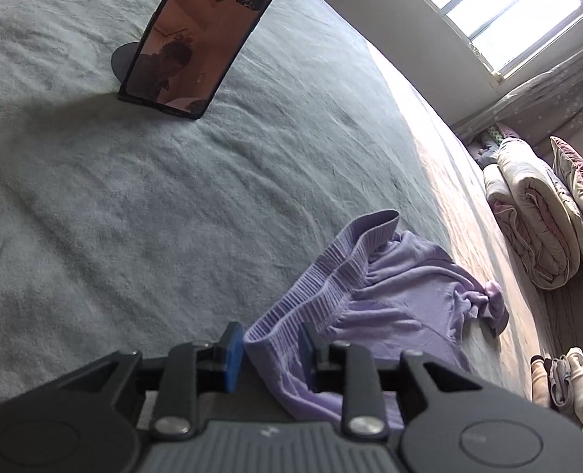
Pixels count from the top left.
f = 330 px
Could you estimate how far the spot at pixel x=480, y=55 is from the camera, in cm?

200

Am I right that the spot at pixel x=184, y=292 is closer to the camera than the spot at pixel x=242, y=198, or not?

yes

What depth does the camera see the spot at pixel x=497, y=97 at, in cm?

204

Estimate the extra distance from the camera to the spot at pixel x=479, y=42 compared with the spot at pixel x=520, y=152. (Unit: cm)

84

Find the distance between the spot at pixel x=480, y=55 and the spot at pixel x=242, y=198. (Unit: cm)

272

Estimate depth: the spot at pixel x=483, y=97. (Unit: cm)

210

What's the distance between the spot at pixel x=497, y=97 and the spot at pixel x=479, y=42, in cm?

48

